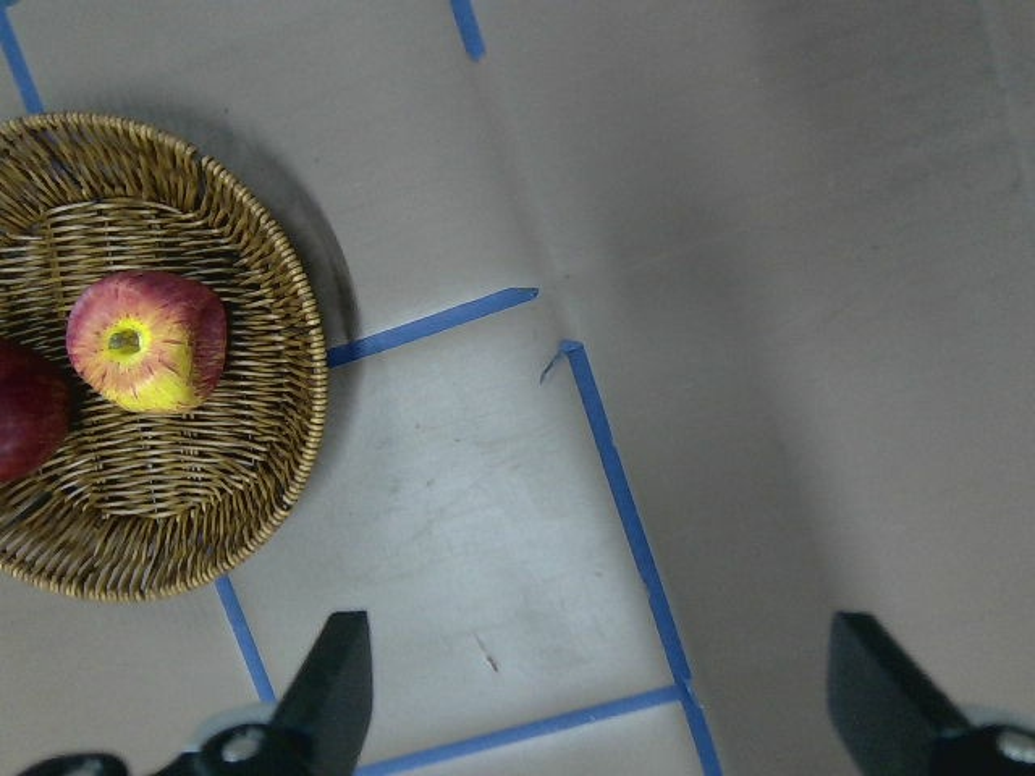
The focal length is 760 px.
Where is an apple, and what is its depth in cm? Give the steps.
Pixel: (146, 335)
Edge pixels: (146, 272), (146, 411)
Size in pixels = 411 - 272 = 139 px
Physical size: about 6.6 cm
Distance from the camera = focal length * physical size / size in pixels = 760 * 6.6 / 139 = 36.1 cm
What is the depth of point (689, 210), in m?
0.385
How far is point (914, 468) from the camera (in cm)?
39.9
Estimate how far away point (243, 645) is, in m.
0.443
